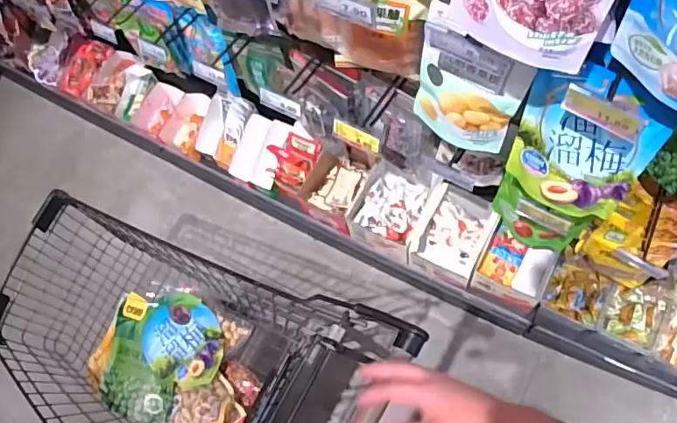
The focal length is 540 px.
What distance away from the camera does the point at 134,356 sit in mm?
1012

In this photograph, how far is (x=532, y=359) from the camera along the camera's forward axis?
1338 mm

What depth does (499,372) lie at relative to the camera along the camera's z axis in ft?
4.49

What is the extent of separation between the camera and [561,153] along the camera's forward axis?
2.319 ft

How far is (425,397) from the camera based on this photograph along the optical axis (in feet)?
1.54

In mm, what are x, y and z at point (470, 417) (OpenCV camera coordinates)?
(113, 185, 448)

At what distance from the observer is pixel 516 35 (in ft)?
1.64

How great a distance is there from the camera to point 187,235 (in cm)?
164.5

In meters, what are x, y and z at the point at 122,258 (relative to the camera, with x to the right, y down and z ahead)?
(-0.498, 0.096, 1.161)

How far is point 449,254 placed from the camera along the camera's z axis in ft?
4.30

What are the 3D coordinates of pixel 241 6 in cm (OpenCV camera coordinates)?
(-18.8, -36.5, 91.7)

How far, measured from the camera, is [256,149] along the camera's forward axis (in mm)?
1463
